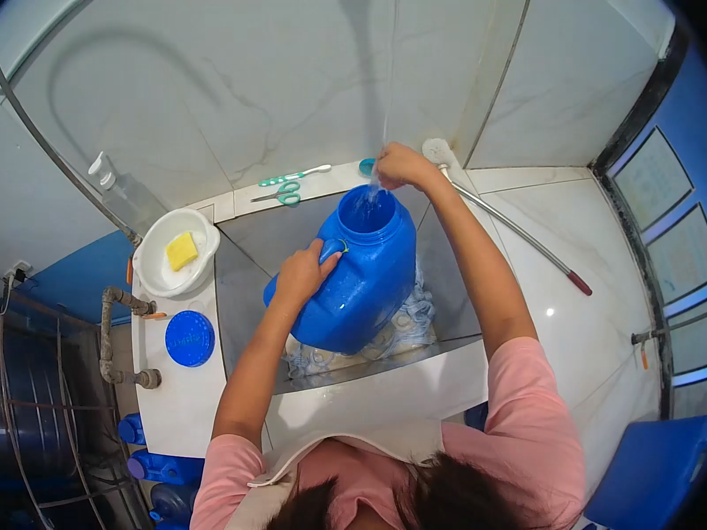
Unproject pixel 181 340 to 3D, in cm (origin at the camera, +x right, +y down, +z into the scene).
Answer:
(-35.1, 15.7, 46.2)

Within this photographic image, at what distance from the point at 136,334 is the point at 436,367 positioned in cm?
67.4

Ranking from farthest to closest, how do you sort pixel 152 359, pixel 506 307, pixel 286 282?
pixel 152 359 → pixel 286 282 → pixel 506 307

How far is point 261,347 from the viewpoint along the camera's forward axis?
35.4cm

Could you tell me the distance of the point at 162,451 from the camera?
14.52 inches

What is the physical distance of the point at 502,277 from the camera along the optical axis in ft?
0.967

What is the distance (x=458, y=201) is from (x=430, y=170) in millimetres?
54

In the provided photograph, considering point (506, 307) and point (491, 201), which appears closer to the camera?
point (506, 307)

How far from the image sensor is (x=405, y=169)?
1.100ft

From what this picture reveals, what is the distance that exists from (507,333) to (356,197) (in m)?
0.340

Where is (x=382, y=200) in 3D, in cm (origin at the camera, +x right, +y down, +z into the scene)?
(5.2, -11.4, 47.4)

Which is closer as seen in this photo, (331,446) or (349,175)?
(331,446)

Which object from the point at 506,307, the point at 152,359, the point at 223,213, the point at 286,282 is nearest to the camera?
the point at 506,307

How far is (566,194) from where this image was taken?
62.5cm

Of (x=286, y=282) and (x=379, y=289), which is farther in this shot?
(x=379, y=289)

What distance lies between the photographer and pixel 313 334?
1.573 ft

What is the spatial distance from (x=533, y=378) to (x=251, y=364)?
34.4 cm

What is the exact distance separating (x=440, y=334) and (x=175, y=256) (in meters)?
0.808

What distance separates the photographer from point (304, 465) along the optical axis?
0.241 metres

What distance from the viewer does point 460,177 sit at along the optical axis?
63.7 cm

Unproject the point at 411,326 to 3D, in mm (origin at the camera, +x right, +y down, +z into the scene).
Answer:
(201, 208, 901)

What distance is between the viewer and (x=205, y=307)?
0.507 m

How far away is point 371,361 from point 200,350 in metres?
0.555
